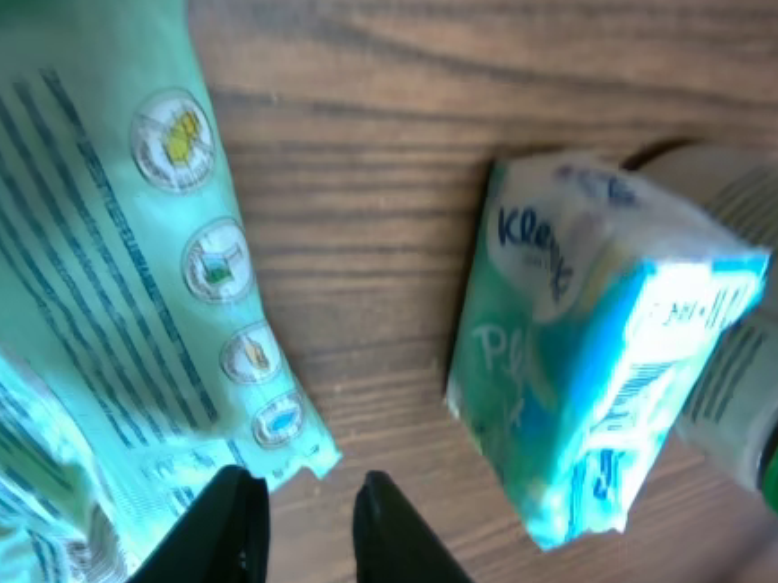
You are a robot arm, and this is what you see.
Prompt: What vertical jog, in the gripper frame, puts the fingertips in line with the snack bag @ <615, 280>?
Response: Up 3.2 cm

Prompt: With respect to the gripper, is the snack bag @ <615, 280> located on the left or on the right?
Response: Right

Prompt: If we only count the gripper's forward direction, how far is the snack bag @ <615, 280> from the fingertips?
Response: 1.6 cm

